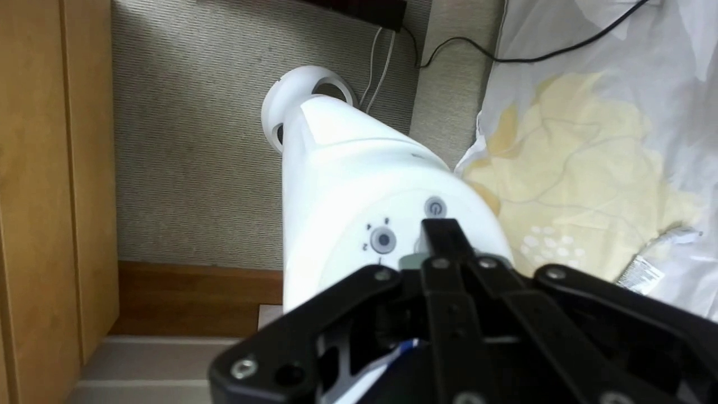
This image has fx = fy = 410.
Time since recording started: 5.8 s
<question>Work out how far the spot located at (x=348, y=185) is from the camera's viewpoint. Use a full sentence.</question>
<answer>The spot located at (x=348, y=185) is at a depth of 0.204m.</answer>
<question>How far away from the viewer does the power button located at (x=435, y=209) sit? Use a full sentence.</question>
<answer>The power button located at (x=435, y=209) appears at a camera distance of 0.203m.</answer>
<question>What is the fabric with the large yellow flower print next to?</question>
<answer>It is next to the white appliance with buttons on top.</answer>
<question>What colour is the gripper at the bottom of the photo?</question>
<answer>The gripper is mostly black.</answer>
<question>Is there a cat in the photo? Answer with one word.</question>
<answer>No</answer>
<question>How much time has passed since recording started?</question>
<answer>5.8 s</answer>
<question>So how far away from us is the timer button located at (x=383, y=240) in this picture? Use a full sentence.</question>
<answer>From where the picture was taken, the timer button located at (x=383, y=240) is about 0.193m away.</answer>
